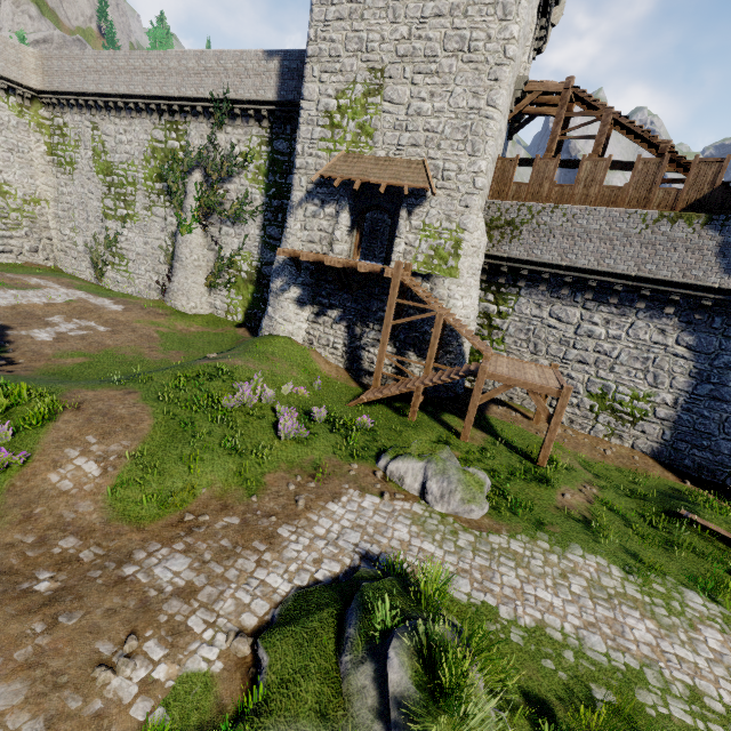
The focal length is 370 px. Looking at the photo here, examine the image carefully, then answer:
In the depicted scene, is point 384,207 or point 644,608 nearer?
point 644,608

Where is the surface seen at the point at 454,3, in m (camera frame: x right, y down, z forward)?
(3.69, -15.08, 15.25)

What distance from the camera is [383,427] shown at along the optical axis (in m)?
15.3

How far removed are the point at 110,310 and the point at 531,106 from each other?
27.4 metres

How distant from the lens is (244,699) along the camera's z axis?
5.38m

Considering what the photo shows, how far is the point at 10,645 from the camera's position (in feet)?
17.8

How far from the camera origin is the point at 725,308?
46.9 ft

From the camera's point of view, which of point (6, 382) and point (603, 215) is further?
point (603, 215)

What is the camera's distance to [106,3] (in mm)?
74125

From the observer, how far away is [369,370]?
1923 centimetres

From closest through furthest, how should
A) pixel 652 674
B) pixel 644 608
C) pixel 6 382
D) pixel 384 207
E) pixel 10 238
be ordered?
pixel 652 674, pixel 644 608, pixel 6 382, pixel 384 207, pixel 10 238

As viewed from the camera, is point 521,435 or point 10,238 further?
point 10,238

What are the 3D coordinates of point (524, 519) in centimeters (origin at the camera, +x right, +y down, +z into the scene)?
(476, 459, 1093)

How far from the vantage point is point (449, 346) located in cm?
1819

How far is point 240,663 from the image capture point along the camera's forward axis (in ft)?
19.9

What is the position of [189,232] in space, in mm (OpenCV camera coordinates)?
(-12116, -9136, 25094)

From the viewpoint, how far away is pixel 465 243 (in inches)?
673

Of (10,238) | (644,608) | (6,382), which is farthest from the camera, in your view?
(10,238)

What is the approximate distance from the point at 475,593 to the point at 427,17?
21407 millimetres

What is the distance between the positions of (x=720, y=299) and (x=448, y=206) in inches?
446

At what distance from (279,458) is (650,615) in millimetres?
10377

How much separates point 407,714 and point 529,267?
17.6 meters

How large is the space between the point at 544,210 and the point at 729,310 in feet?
26.9
